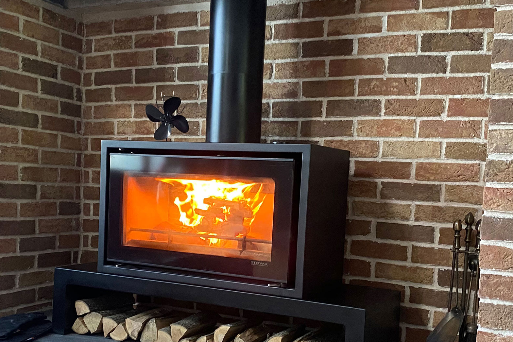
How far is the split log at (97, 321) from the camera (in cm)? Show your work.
Opposite edges: (82, 318), (133, 309)
Physical size ≈ 22.3 cm
Apparent size = √((133 - 82)² + (318 - 309)²) = 52 px
Focal length ≈ 600 px
Depth = focal length · physical size / apparent size = 600 · 22.3 / 52 = 257.3 cm
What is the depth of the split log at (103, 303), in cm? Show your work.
Opposite edges: (75, 308), (130, 298)
Physical size ≈ 25.3 cm
Apparent size = √((130 - 75)² + (308 - 298)²) = 56 px
Depth = focal length · physical size / apparent size = 600 · 25.3 / 56 = 271.1 cm
